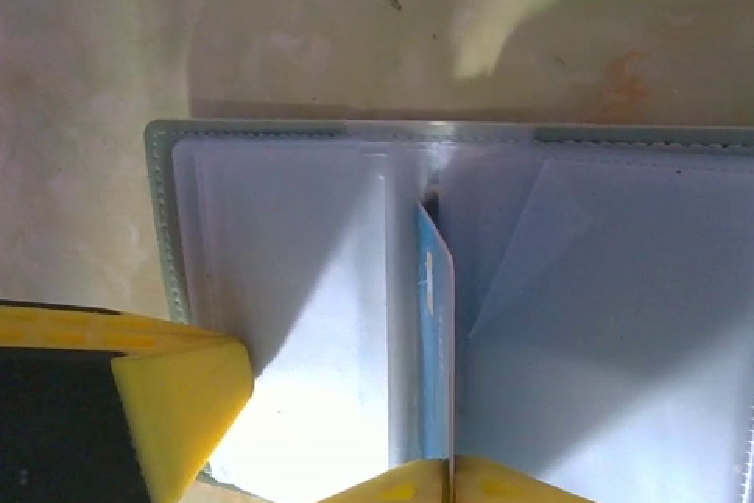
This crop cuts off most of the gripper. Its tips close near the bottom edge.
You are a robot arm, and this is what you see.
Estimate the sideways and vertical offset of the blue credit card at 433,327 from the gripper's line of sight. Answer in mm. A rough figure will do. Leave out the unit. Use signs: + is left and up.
(+3, +7)
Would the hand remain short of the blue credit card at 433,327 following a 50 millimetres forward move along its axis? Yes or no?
No.
